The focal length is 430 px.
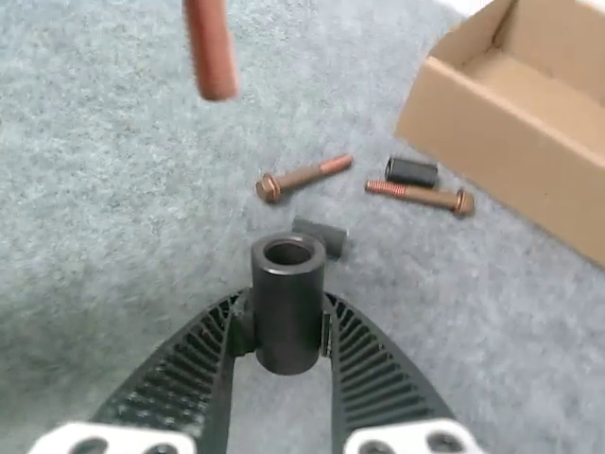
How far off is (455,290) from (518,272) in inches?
1.97

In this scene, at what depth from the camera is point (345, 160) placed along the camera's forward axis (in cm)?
30.8

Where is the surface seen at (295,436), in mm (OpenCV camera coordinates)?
(-8, 105, 215)

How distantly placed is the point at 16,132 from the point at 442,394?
0.319 m

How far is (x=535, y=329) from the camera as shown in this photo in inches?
10.44

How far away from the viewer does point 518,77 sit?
1.316ft

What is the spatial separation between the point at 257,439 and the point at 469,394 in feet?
0.387

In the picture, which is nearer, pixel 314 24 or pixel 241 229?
pixel 241 229

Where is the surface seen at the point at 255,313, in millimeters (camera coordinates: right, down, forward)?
(-15, 23, 115)

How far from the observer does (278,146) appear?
31.7 centimetres

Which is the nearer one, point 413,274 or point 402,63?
point 413,274

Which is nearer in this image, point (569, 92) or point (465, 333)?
point (465, 333)

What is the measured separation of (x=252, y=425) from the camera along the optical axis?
21.5 cm

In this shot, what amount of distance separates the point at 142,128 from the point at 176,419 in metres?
0.271

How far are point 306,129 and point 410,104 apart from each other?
3.14 inches

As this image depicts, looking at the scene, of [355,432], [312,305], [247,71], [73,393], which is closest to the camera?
[355,432]

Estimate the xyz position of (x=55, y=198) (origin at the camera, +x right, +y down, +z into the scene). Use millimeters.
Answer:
(-160, -18, 267)

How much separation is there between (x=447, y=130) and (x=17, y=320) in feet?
0.955

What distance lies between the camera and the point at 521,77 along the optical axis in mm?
402

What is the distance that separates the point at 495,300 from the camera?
0.893 ft

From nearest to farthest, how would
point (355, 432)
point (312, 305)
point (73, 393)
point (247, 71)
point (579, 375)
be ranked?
point (355, 432)
point (312, 305)
point (73, 393)
point (579, 375)
point (247, 71)

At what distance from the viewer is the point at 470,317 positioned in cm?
26.3

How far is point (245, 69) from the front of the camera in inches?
14.10
